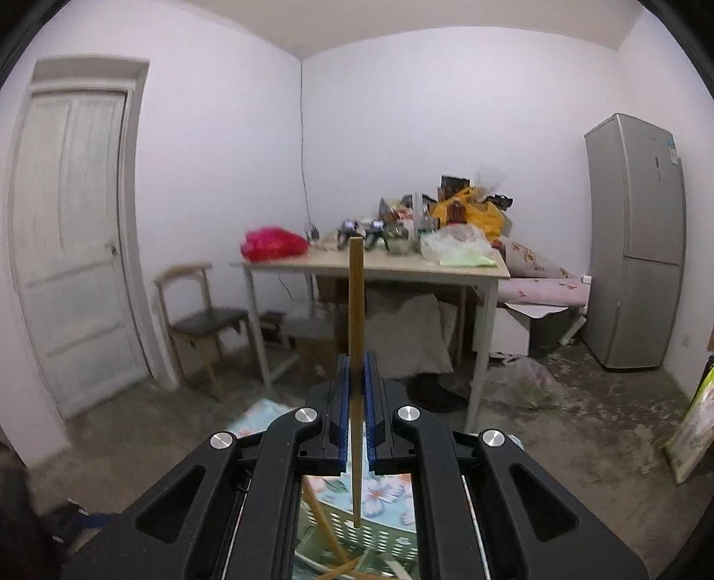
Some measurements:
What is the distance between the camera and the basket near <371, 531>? 20 cm
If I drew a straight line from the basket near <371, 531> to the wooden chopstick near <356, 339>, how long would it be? 24 cm
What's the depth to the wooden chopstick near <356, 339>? 11 cm
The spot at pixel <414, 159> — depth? 195 cm
